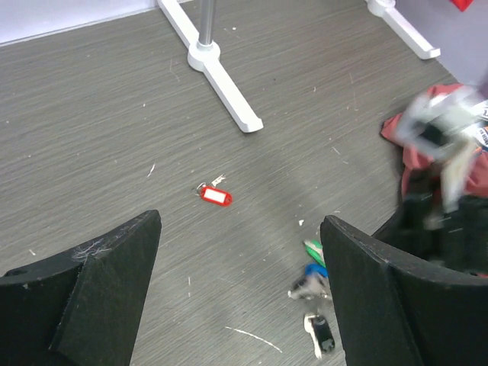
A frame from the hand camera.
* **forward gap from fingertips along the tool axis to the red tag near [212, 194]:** 191 millimeters.
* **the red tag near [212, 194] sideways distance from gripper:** 47 millimeters left.
